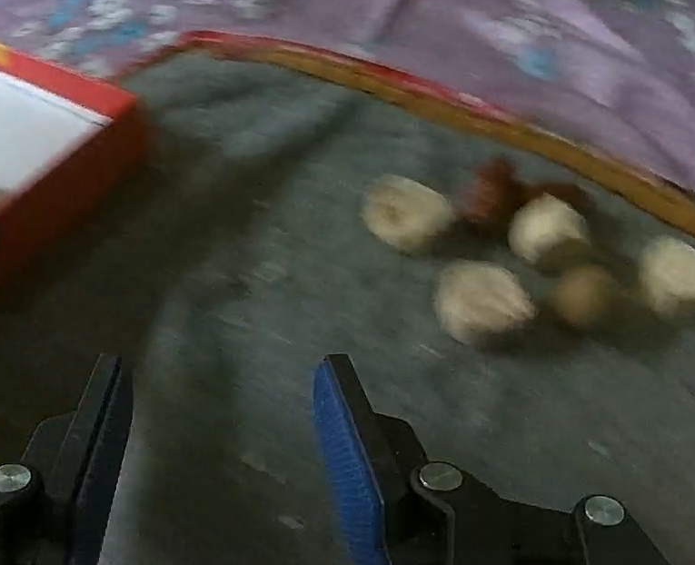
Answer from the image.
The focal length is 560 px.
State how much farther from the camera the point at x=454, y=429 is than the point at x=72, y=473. 95mm
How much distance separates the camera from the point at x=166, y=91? 252mm
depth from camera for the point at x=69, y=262 195mm
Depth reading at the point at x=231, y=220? 209mm
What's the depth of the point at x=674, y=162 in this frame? 232mm
